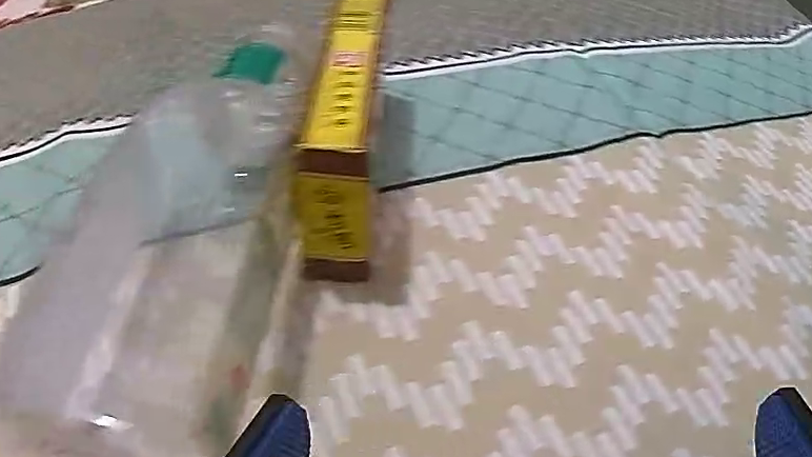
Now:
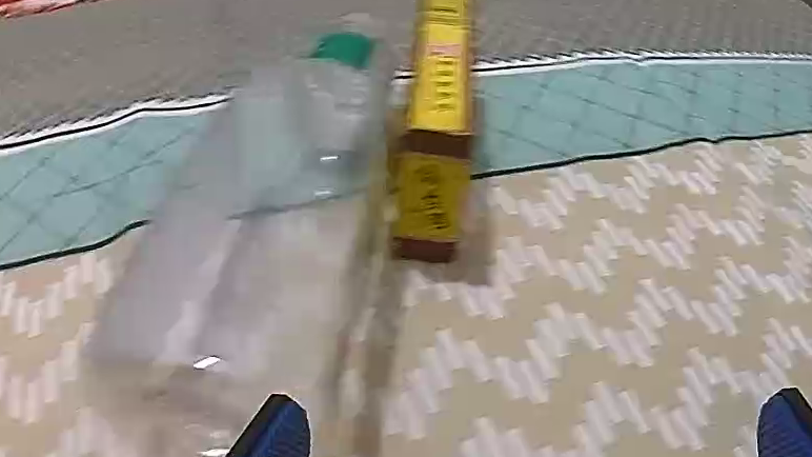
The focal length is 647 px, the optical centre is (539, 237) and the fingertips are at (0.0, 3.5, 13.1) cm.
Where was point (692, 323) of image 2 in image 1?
[623, 337]
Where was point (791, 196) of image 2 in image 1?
[739, 191]
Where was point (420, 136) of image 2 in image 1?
[314, 155]
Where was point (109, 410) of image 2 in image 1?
[28, 446]
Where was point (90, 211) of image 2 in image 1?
[16, 241]
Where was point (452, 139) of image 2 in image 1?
[347, 157]
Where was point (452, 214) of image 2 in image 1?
[359, 232]
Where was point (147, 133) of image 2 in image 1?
[73, 156]
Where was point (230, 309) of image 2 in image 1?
[143, 340]
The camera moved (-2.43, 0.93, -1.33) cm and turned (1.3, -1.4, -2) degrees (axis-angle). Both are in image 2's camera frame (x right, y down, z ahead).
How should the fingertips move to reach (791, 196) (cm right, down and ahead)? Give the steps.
Match in image 1: (739, 191)
Lens distortion: too large to triangulate
Depth: about 31.4 cm
Right of the camera: about 13.0 cm
Down from the camera: about -2.1 cm
Offset = (right, down, depth) - fingertips = (13.0, -2.1, 31.4) - (0.0, 3.5, 13.1) = (13.0, -5.6, 18.3) cm
If I closed now, would that point be between the fingertips? no
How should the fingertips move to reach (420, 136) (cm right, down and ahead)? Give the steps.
Match in image 1: (314, 155)
Lens distortion: too large to triangulate
Depth: about 19.8 cm
Right of the camera = (x - centre x) * depth / focal length = (420 - 539) * 19.8 / 647 = -3.6 cm
Down from the camera = (y - centre y) * depth / focal length = (136 - 237) * 19.8 / 647 = -3.1 cm
Offset = (right, down, depth) - fingertips = (-3.6, -3.1, 19.8) - (0.0, 3.5, 13.1) = (-3.6, -6.6, 6.7) cm
If I closed now, would that point be between the fingertips? no
